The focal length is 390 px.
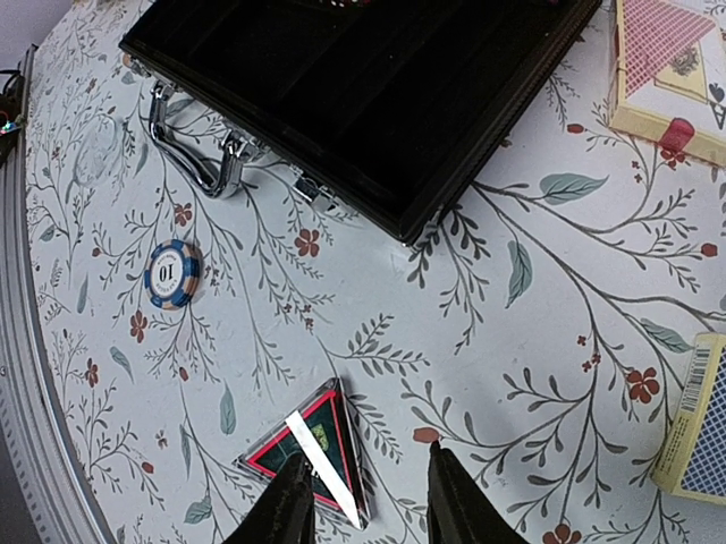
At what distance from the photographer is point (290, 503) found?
71mm

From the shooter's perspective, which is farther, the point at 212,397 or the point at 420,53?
the point at 212,397

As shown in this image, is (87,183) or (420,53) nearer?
(420,53)

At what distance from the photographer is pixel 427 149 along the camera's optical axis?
163 mm

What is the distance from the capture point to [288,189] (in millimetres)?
191

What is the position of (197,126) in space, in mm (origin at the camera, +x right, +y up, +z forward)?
(-108, 93, 223)

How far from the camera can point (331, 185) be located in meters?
0.146

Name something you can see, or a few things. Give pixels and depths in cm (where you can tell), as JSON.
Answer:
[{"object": "red-backed card deck", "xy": [669, 57], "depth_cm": 12.4}, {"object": "blue deck", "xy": [698, 425]}, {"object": "triangular marker", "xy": [312, 453]}, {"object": "case handle", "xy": [196, 167], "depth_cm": 20.6}]

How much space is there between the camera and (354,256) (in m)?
0.173

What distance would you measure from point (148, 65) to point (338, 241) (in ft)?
0.629

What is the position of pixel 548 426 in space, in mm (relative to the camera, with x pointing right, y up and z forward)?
(74, -63, 135)

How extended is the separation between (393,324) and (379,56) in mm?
133

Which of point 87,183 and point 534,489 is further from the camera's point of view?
point 87,183

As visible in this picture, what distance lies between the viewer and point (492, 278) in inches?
6.04

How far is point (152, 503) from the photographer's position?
0.595 ft

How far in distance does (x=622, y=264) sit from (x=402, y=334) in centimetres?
9.9

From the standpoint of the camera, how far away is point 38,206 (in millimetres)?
283

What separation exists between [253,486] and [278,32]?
263mm
